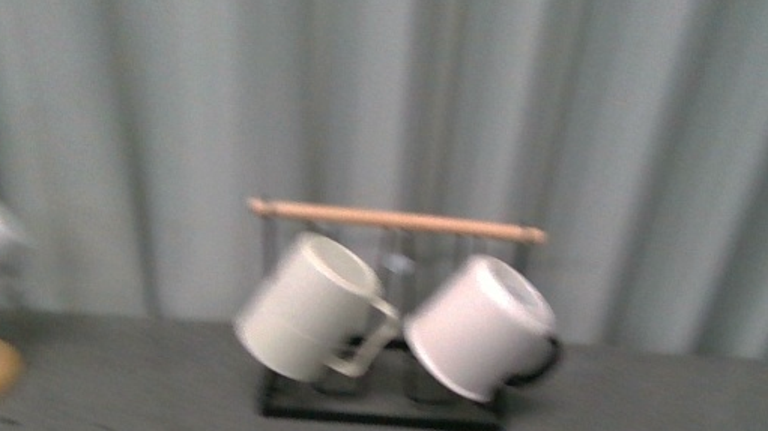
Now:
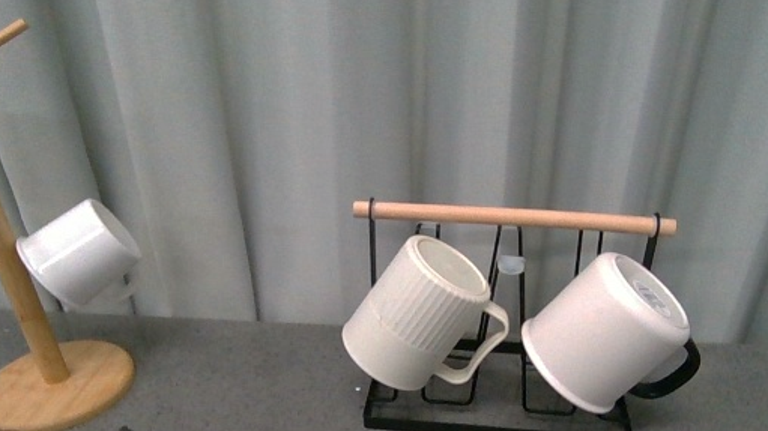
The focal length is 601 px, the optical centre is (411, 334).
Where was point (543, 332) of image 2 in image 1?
[425, 327]
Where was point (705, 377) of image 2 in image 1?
[573, 372]
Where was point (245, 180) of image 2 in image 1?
[143, 175]
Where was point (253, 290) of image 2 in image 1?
[148, 285]
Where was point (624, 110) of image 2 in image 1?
[503, 130]
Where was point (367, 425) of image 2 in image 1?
[261, 414]
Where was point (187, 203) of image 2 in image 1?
[80, 195]
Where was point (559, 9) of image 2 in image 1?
[446, 35]
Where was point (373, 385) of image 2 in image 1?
[269, 376]
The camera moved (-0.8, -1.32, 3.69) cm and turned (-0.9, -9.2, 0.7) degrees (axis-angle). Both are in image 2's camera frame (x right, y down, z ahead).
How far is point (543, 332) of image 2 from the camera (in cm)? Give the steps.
Match in image 1: (425, 327)
Lens distortion: small
With the camera's turn undone = (425, 327) rotated by (0.9, 9.2, -0.7) degrees = (523, 317)
Shift in x = 523 - 543 = -20 px
Pixels from centre = 523 - 411 = 112 px
Depth = (focal length * move right - pixels from centre * move ahead) / shift = (601 * (-0.8) - 112 * 3.69) / (-20) = (-480.8 - 413.28) / (-20) = -894.08 / (-20) = 44.7 cm
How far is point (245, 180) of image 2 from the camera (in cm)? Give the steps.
Match in image 1: (143, 175)
Lens distortion: small
With the camera's turn undone = (143, 175) rotated by (0.9, 9.2, -0.7) degrees = (249, 177)
Shift in x = 249 - 245 = 4 px, too small to triangulate
Estimated depth: about 58.7 cm
